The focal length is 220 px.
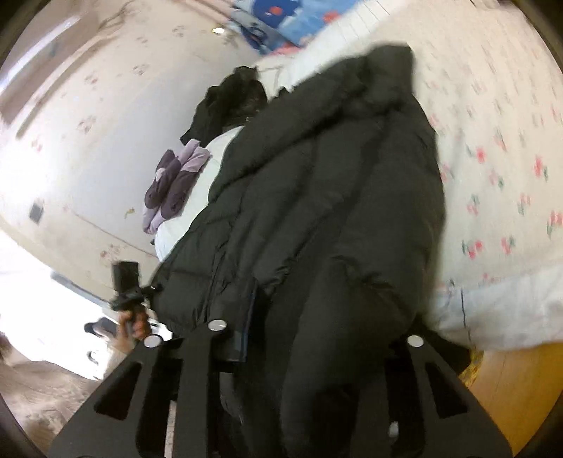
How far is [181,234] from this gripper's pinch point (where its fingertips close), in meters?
0.643

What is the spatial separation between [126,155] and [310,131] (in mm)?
1146

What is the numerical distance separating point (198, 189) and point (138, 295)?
1.524 ft

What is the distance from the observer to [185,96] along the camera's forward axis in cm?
112.9

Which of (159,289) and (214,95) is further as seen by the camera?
(214,95)

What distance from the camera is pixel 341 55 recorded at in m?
0.560

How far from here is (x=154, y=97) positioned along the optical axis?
39.21 inches

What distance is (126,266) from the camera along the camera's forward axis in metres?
0.429

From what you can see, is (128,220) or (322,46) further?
(128,220)

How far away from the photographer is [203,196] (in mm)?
721

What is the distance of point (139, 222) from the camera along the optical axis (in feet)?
3.305

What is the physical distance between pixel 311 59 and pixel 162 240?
0.982m

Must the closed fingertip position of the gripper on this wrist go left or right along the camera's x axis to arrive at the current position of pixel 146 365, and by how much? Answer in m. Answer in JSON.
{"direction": "left", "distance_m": 0.049}

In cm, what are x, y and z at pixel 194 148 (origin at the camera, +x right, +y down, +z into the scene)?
(-35.1, -32.8, 78.6)

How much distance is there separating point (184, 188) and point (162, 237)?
0.674ft

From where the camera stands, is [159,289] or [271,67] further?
[271,67]

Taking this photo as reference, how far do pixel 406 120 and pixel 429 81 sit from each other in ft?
0.339

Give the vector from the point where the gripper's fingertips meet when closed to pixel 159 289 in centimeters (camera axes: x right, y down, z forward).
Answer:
(-27.0, 9.9, 28.3)

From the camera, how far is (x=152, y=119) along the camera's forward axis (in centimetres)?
101.4

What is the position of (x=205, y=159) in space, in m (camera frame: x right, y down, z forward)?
(-0.305, -0.285, 0.810)

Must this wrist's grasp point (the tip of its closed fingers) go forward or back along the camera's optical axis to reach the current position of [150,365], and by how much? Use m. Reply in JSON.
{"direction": "back", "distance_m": 0.074}

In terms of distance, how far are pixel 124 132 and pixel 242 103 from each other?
0.718 metres

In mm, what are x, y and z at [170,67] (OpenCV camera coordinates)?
(-744, -1100, 1009)

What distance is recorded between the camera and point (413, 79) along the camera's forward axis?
0.712 ft

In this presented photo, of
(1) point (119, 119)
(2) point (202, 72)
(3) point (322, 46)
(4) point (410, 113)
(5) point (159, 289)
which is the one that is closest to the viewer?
(4) point (410, 113)

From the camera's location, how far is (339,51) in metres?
0.580

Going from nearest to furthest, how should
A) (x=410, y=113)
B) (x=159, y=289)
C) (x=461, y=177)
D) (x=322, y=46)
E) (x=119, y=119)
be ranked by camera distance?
(x=461, y=177), (x=410, y=113), (x=159, y=289), (x=322, y=46), (x=119, y=119)
